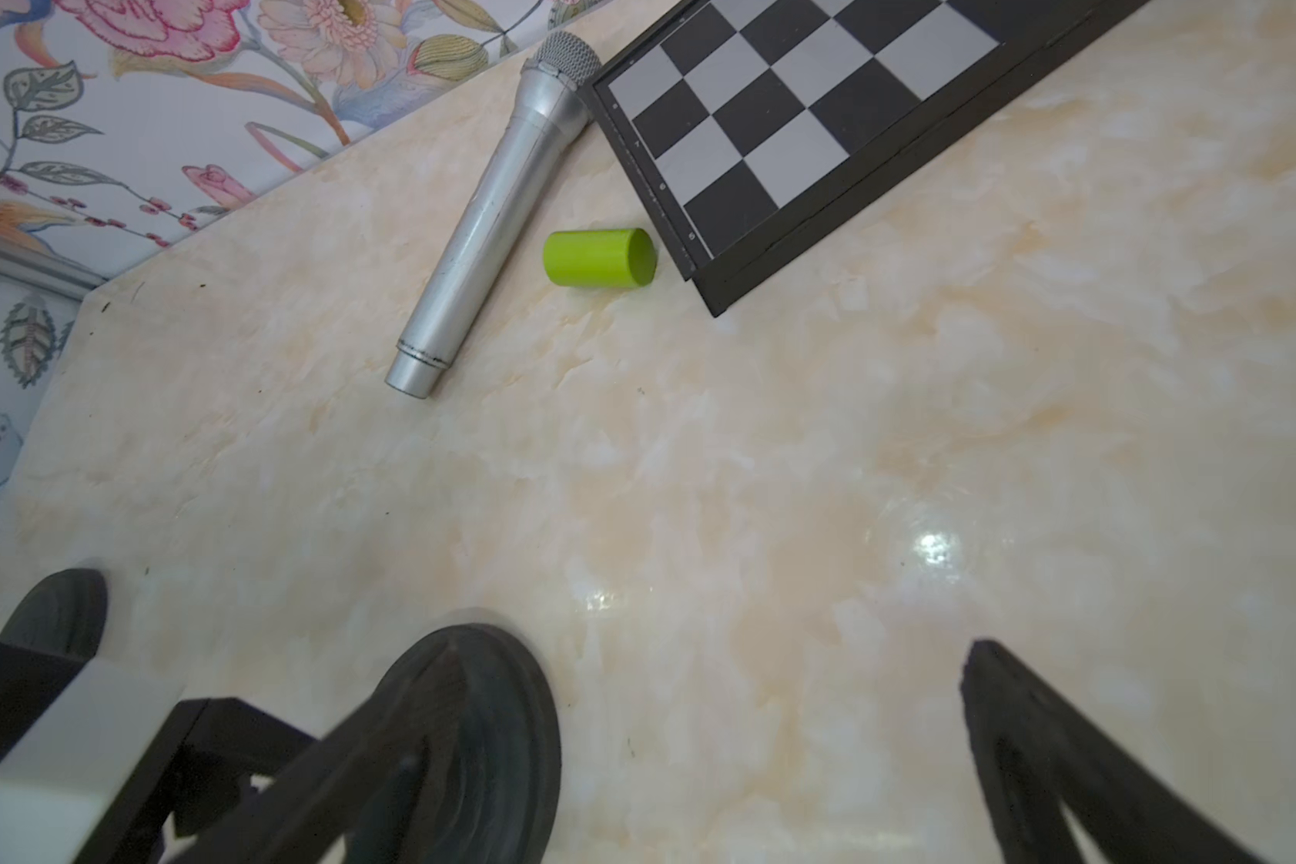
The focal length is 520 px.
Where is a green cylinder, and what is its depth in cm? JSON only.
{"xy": [588, 259], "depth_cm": 28.2}
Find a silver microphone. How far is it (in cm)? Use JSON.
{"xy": [547, 121], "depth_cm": 32.5}
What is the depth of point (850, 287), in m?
0.249
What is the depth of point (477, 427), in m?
0.309
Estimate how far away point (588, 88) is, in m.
0.308
